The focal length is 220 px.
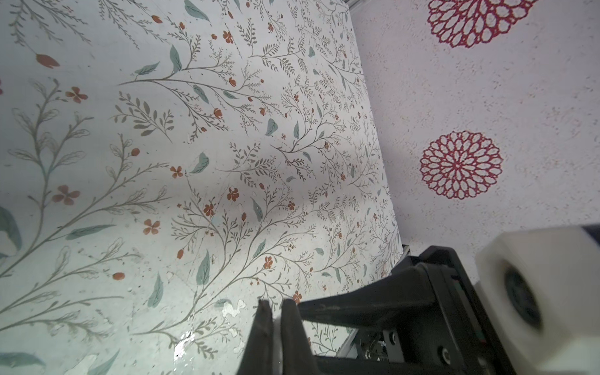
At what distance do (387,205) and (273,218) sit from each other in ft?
1.48

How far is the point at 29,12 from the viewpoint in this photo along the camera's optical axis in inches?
5.62

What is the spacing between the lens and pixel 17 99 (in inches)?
5.22

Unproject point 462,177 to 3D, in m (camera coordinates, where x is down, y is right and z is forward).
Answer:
(-0.026, 0.426, 0.630)

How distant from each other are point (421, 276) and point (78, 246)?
0.24 meters

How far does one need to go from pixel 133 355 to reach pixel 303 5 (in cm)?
58.1

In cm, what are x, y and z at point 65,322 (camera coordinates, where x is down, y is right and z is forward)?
(8.8, -16.3, 13.7)

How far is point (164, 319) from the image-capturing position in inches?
7.25

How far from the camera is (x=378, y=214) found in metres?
0.59

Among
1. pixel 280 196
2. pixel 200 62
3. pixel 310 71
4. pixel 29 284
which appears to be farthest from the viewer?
pixel 310 71

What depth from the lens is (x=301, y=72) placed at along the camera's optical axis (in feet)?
1.35

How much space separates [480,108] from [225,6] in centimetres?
61.7

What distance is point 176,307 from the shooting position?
19.3cm

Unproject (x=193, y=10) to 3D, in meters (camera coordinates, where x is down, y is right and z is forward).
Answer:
(-0.200, -0.129, 0.253)

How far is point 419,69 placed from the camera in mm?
640

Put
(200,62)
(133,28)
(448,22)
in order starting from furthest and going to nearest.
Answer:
(448,22), (200,62), (133,28)

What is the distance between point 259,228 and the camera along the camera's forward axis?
28.2cm

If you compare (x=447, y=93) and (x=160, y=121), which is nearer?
(x=160, y=121)

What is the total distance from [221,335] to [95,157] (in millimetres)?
196

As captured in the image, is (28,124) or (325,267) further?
(325,267)

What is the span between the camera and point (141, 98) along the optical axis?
19.5cm

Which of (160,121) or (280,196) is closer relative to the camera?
(160,121)

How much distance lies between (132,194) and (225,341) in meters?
0.17
